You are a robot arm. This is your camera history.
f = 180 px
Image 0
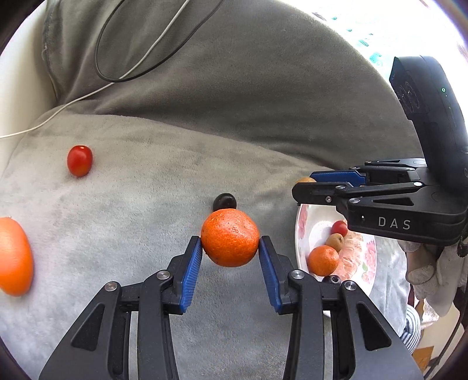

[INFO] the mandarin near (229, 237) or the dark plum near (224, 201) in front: The mandarin
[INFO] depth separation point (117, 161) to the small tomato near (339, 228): 44 mm
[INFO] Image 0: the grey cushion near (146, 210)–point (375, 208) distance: 177 mm
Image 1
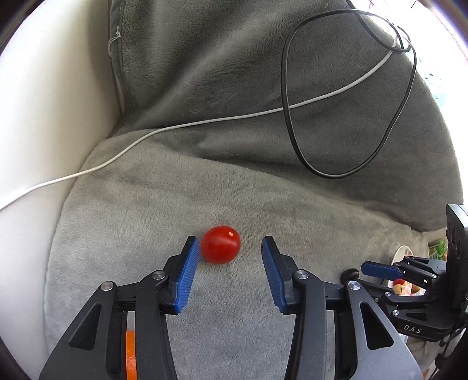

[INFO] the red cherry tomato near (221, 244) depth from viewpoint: 128 mm
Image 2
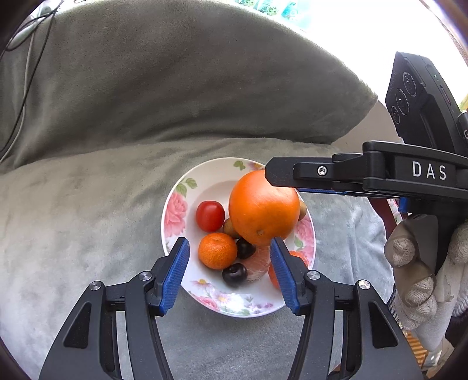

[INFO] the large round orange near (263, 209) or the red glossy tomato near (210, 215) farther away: The red glossy tomato
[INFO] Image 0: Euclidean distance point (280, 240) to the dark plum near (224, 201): 79 mm
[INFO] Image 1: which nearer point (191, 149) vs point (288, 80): Point (288, 80)
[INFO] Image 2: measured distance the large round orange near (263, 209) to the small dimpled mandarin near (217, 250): 56 mm
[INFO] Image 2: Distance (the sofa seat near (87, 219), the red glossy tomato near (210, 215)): 139 mm
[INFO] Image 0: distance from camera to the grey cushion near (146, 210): 157 mm
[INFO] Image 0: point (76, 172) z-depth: 133 mm
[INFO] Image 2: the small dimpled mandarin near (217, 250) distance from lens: 156 mm
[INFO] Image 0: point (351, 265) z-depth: 184 mm
